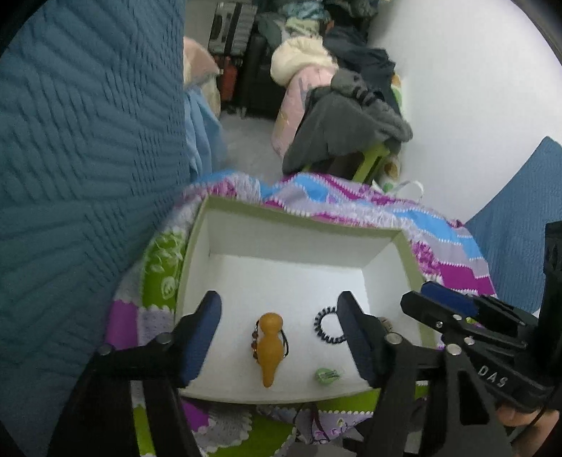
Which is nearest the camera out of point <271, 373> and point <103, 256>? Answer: Point <103, 256>.
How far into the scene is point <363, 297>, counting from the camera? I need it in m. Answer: Roughly 0.306m from the viewpoint.
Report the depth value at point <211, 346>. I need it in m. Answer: Roughly 0.216m.
